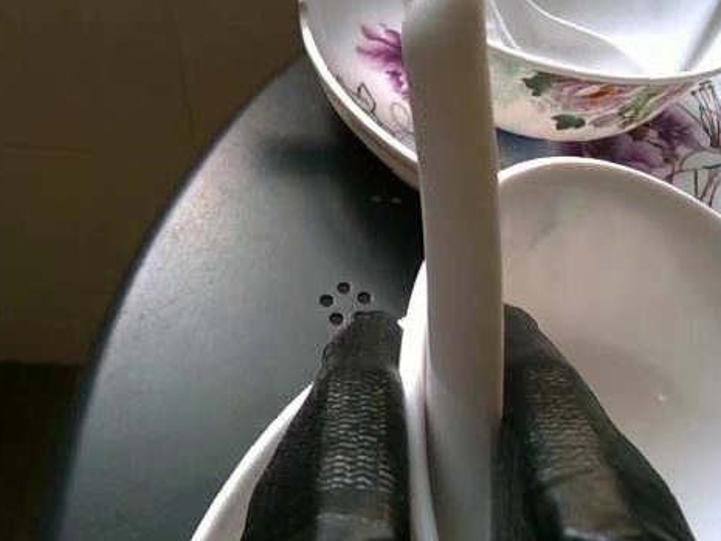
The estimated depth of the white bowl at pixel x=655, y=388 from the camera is 0.156 m.
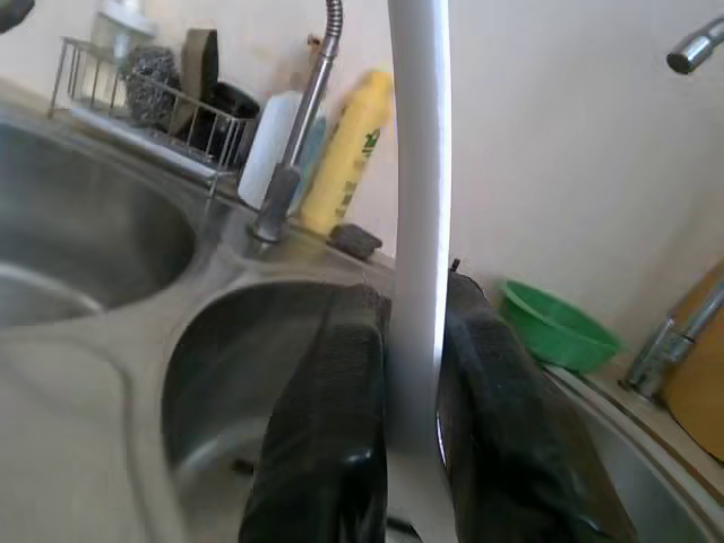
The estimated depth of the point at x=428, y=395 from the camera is 0.074 m.
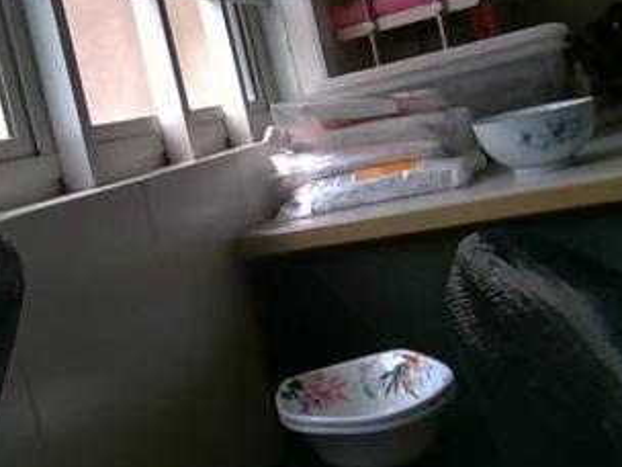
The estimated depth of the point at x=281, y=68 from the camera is 1.261 m.
